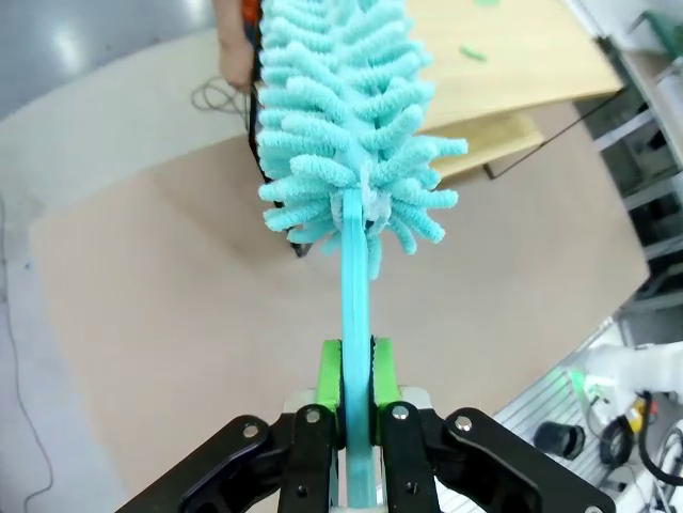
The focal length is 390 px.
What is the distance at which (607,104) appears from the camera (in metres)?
2.36

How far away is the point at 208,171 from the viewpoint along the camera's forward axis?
0.57 metres

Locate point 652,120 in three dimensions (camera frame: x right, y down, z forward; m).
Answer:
(1.404, -0.641, 1.254)

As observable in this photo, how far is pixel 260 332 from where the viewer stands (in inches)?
21.36

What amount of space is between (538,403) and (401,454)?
2.856 feet

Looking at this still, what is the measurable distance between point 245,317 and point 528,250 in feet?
1.73

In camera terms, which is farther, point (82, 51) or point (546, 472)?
point (82, 51)

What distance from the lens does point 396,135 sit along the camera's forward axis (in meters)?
0.13

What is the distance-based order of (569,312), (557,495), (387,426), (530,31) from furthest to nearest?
(569,312)
(530,31)
(387,426)
(557,495)

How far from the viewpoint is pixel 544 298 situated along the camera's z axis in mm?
672

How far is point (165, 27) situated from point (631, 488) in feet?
8.37

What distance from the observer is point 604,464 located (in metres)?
0.80

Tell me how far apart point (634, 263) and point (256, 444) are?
1.01m

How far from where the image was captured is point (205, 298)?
0.53 m

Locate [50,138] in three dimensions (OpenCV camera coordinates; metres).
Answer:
(-1.260, -0.536, 1.277)

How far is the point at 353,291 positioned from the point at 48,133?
1815 millimetres

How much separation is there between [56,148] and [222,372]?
4.734 ft

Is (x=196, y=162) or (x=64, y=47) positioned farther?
(x=64, y=47)

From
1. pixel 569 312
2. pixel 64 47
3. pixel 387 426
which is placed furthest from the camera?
pixel 64 47

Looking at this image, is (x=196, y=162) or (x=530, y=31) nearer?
(x=530, y=31)

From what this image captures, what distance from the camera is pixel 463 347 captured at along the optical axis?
61.1cm

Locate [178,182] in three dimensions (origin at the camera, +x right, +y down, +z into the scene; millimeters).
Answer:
(-252, -124, 554)

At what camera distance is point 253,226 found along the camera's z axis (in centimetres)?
57.0
